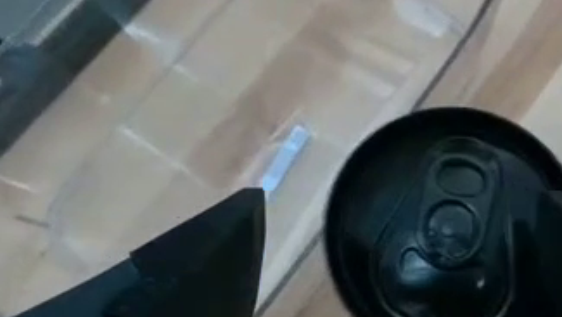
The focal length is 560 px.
Next: the point at column 71, row 302 or the point at column 286, row 56, which is closer to the camera?
Answer:
Looking at the point at column 71, row 302 and the point at column 286, row 56, the camera sits closer to the point at column 71, row 302.
Depth check: is the point at column 488, row 64 in front of the point at column 35, row 155 from the camera's point of view? Reply YES or NO.
Answer:
YES.
how far is the point at column 71, row 302 from the point at column 35, row 155 in real life
Give it in millimetres.
Answer:
A string stretched from the point at column 35, row 155 to the point at column 71, row 302 would measure 300 mm.
How much distance lies between the point at column 165, row 215 and the point at column 68, row 269, point to point? Give it in millimetres.
Answer:
The 3D distance between the point at column 165, row 215 and the point at column 68, row 269 comes to 58 mm.
